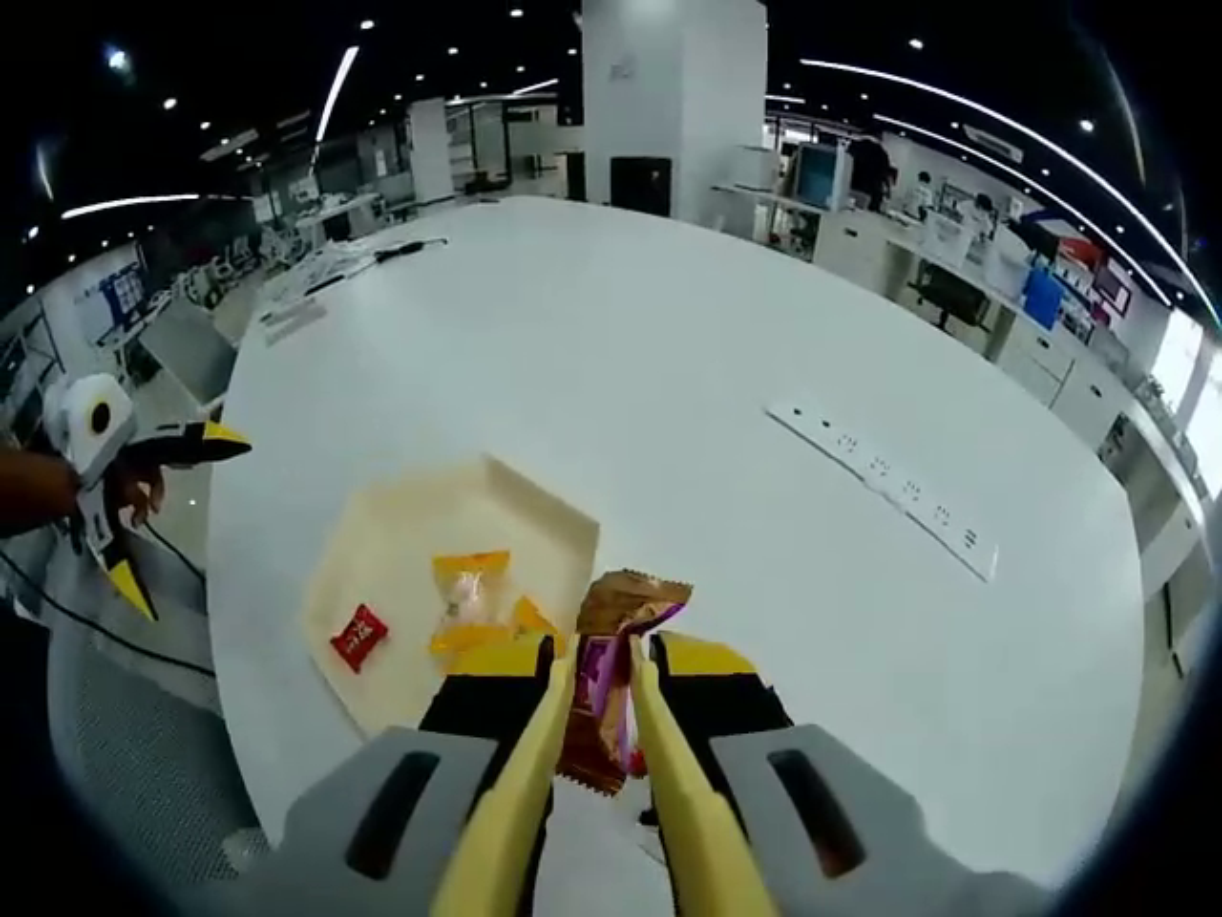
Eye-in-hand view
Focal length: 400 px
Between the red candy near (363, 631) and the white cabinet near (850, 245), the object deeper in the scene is the white cabinet.
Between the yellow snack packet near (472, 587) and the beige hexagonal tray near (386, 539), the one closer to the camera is the yellow snack packet.
